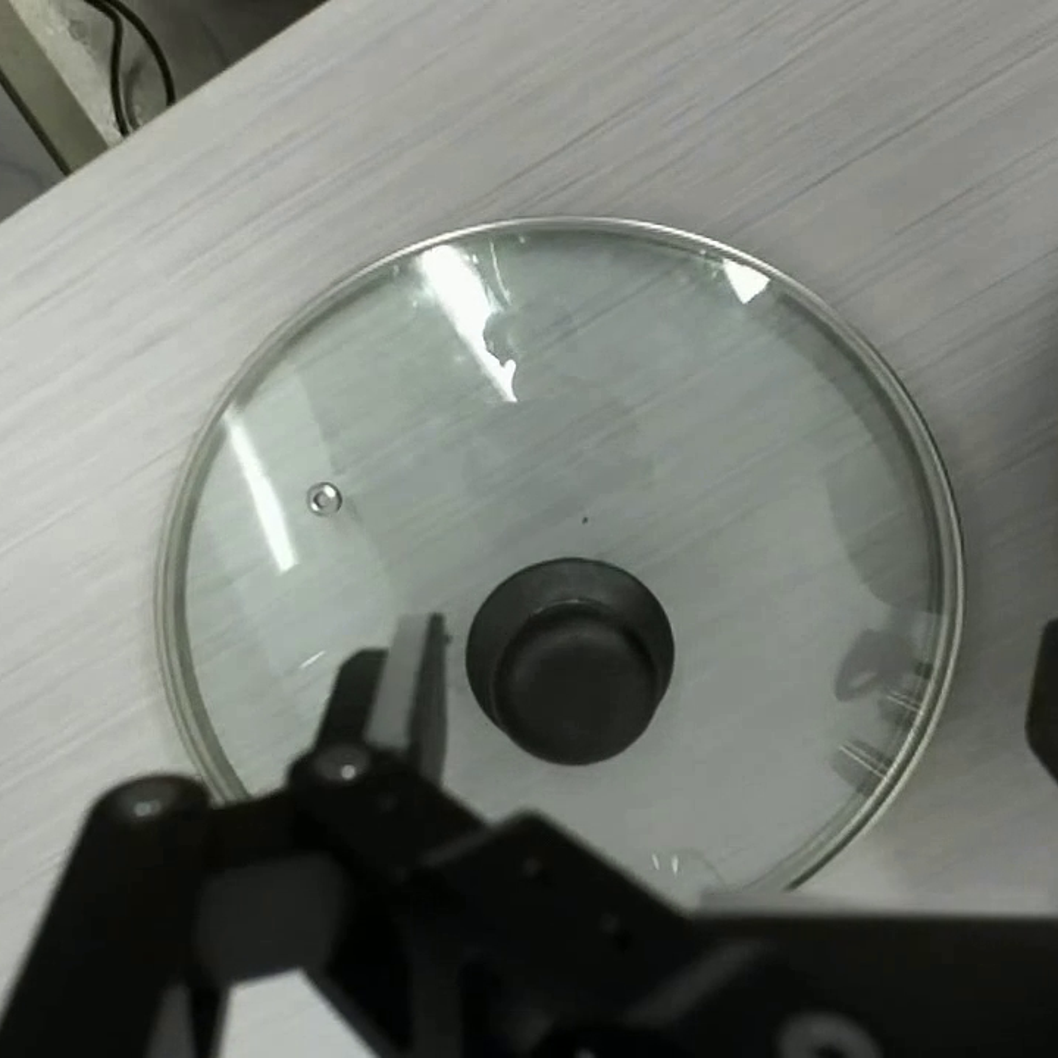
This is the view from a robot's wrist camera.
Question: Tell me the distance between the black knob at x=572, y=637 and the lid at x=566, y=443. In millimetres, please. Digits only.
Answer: 77

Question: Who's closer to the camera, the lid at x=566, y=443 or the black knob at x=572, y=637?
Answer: black knob

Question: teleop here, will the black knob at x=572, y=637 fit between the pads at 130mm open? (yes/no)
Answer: yes

